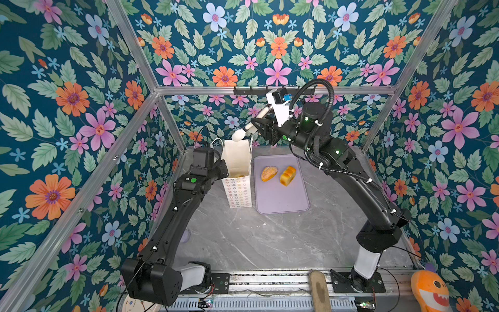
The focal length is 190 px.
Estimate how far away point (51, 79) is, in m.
0.512
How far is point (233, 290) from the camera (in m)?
0.746
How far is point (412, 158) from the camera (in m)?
0.881
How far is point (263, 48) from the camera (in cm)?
81.0
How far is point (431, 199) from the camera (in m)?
0.796
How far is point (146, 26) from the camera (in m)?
0.756
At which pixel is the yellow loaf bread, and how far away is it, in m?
(287, 178), 1.001 m
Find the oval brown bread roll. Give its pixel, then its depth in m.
(268, 173), 1.038 m
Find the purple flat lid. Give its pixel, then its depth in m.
(186, 236), 0.857 m
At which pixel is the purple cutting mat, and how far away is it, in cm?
(271, 196), 99.8 cm
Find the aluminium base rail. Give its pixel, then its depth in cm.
(270, 291), 74.4 cm
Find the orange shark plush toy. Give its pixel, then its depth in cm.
(431, 291), 65.8 cm
